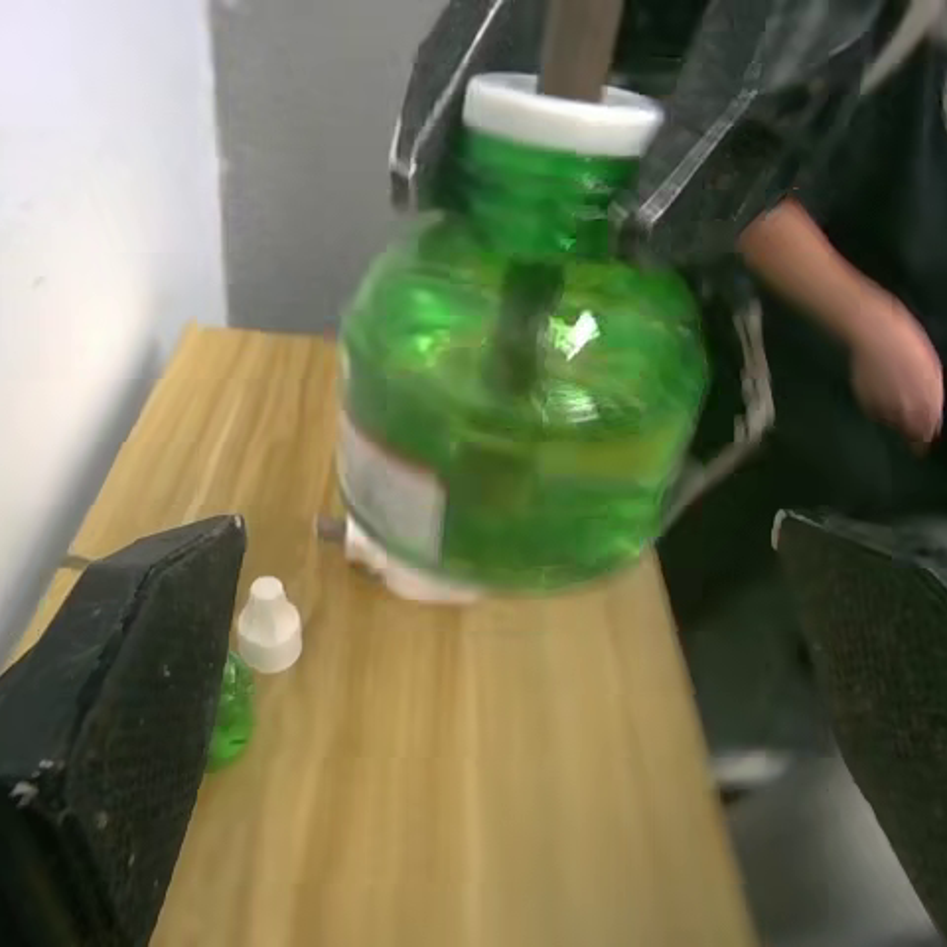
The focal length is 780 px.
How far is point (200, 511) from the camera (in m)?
0.384
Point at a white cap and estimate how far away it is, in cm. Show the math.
Position in the image: (504, 107)
Edge pixels: (466, 100), (655, 130)
Size in the image = √((655 − 466)² + (130 − 100)²) = 191 px
Physical size ≈ 2.3 cm
Depth = focal length × physical size / size in the image = 780 × 2.3 / 191 = 9.4 cm
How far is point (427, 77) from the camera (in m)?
0.101
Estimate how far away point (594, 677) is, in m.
0.345
